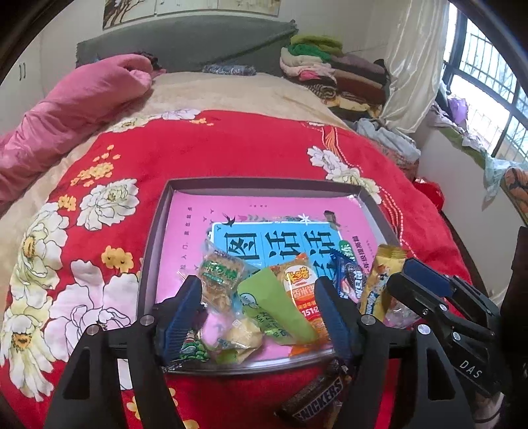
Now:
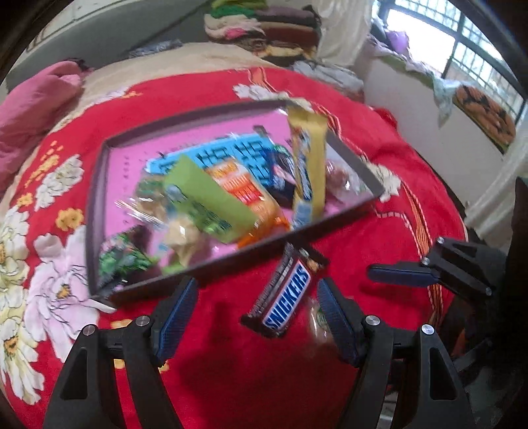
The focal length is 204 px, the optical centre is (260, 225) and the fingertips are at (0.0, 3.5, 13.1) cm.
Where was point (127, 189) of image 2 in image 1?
[186, 249]
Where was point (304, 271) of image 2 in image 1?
[339, 383]
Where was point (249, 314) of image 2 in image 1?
[283, 407]
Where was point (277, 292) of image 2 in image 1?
[313, 396]
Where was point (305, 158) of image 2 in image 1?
[377, 294]
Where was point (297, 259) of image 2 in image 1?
[338, 375]
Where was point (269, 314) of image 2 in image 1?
[300, 411]
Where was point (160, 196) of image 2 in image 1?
[227, 285]
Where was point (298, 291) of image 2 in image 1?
[330, 398]
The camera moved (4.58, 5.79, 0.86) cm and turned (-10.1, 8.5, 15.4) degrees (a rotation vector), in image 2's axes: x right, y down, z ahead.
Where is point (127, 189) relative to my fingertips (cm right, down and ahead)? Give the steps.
In image 1: (186, 249)
Lens distortion: too large to triangulate
Estimated depth ≈ 19.8 cm
Right of the camera ≈ -15.4 cm
Down from the camera ≈ -4.2 cm
Offset = (right, down, depth) - fingertips = (-15.4, -4.2, 19.8) - (0.0, 3.5, 13.1) = (-15.4, -7.7, 6.7) cm
If I closed now, would that point be between the fingertips? no
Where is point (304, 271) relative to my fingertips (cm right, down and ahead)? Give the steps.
In image 1: (339, 383)
Lens distortion: too large to triangulate
Estimated depth ≈ 15.1 cm
Right of the camera ≈ 3.4 cm
Down from the camera ≈ 3.5 cm
Offset = (right, down, depth) - fingertips = (3.4, 3.5, 15.1) - (0.0, 3.5, 13.1) = (3.4, 0.0, 2.0) cm
If I closed now, would that point be between the fingertips? no
